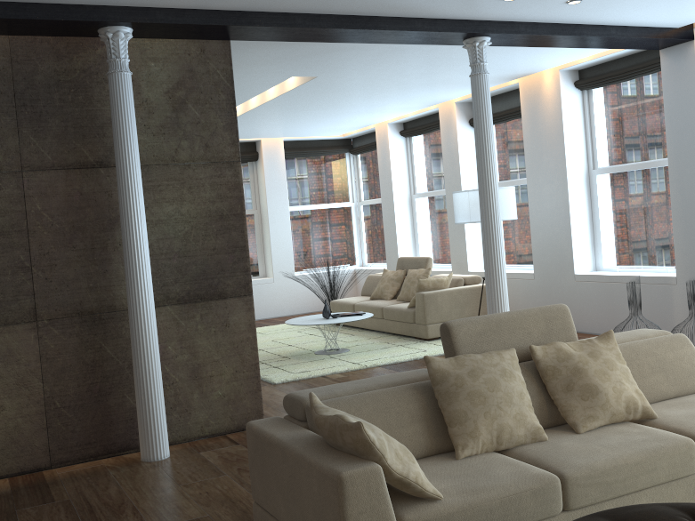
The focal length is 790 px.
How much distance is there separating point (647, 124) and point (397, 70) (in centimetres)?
273

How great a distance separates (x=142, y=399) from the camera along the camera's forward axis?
523 centimetres

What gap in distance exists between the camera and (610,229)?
29.5ft

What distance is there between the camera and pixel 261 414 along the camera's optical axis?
5927 millimetres

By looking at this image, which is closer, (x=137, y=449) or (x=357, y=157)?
(x=137, y=449)

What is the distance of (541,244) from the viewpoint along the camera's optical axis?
9.55 meters

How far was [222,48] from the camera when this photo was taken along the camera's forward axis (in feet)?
19.0

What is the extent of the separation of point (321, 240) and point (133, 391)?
8.66m

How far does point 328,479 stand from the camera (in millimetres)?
2881

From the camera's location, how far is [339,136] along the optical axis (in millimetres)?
13790

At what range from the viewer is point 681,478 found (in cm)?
358

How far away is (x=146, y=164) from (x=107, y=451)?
201cm

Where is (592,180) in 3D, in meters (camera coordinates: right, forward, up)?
(2.81, 9.16, 0.93)

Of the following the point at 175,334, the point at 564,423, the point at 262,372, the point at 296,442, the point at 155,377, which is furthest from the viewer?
the point at 262,372

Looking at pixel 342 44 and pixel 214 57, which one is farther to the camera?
pixel 342 44

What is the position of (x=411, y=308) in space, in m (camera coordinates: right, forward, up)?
(0.78, 9.64, -0.58)

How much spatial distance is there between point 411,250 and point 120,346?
7.71 m

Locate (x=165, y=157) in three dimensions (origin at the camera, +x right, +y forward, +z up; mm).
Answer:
(-1298, 5590, 734)

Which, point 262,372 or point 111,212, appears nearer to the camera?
point 111,212

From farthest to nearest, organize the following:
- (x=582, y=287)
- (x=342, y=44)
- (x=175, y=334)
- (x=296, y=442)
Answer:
(x=582, y=287) → (x=342, y=44) → (x=175, y=334) → (x=296, y=442)

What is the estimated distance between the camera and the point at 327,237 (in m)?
14.1

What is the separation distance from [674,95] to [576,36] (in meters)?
1.53

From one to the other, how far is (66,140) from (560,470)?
12.5 feet
